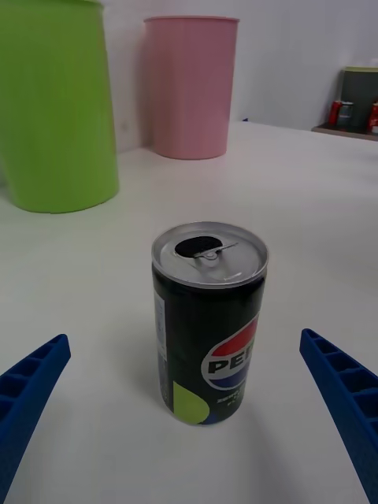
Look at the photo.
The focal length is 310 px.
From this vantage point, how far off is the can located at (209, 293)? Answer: The depth is 12.2 centimetres.
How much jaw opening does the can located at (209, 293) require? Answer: Best guess: 4.8 centimetres.
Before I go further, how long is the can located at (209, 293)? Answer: 11.0 centimetres.
